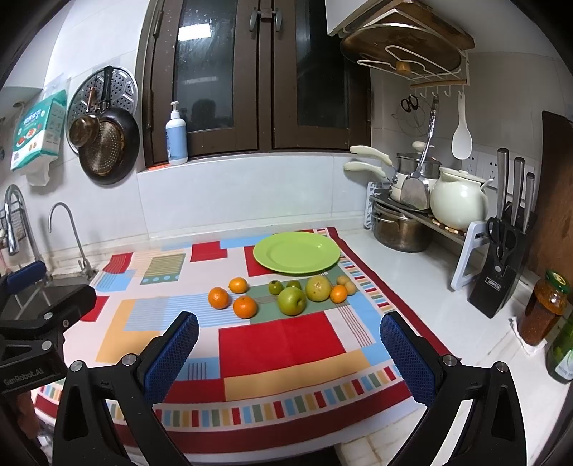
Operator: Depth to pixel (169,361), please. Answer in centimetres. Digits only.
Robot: 7.3
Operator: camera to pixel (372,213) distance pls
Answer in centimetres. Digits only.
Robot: 69.8
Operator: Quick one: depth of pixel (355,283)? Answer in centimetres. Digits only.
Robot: 46.2
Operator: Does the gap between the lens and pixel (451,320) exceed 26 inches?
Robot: no
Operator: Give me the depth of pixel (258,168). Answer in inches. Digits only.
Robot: 23.4
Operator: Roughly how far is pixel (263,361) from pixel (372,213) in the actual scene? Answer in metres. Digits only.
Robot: 0.586
